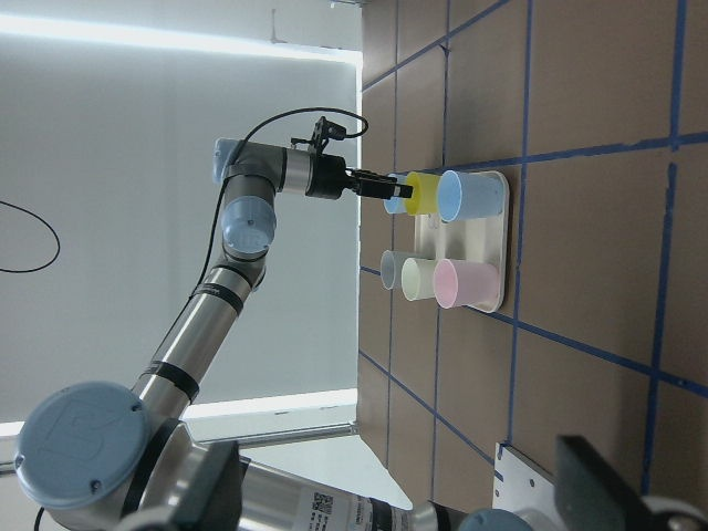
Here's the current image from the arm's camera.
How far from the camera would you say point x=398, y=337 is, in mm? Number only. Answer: 1197
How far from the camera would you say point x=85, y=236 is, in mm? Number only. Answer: 1994
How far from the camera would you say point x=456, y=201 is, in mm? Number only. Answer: 753
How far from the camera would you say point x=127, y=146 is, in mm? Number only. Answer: 2009
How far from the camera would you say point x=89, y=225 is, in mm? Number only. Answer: 1995
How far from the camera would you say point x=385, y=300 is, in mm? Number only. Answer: 1267
